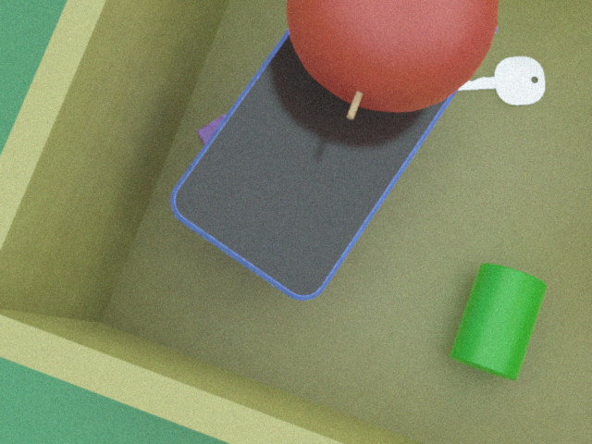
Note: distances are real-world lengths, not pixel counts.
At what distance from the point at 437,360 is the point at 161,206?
0.157 metres

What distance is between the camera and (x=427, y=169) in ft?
1.404

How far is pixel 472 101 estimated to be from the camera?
43.4 cm

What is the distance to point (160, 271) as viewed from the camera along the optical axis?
419 mm

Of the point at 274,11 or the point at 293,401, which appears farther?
the point at 274,11

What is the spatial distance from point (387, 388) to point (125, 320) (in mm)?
133

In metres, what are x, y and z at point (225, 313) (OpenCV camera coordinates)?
(-0.035, 0.045, 0.416)

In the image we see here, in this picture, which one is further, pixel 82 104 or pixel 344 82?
pixel 344 82

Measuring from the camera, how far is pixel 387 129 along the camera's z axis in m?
0.352

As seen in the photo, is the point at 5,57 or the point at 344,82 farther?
the point at 5,57

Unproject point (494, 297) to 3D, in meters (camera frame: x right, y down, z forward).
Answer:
(0.092, 0.035, 0.388)

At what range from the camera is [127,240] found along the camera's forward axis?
407 millimetres

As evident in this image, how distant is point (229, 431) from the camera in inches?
9.66

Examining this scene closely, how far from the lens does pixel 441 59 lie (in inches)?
11.36

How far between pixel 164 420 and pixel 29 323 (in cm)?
17.1

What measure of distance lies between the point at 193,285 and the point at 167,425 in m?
0.070

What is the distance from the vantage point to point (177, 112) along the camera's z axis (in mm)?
414

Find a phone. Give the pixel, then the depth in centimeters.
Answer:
[296,175], 34.6 centimeters
